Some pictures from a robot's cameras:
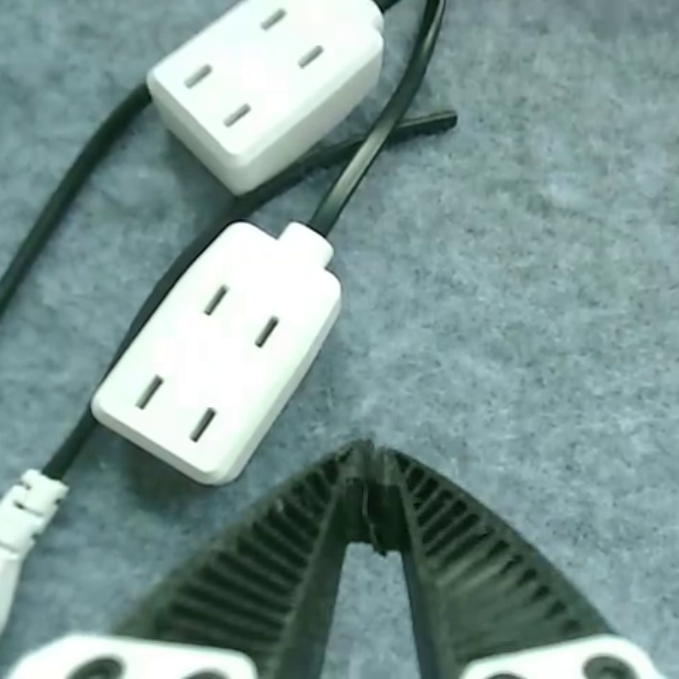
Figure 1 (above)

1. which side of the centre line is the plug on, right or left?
left
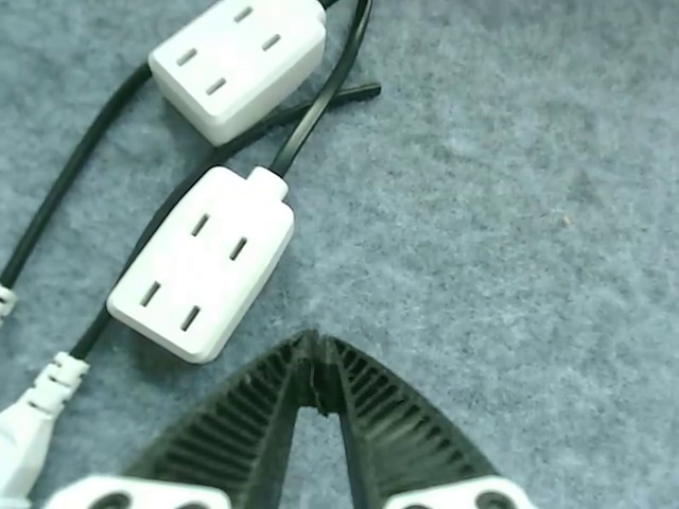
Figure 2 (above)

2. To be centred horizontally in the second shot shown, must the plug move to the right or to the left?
right
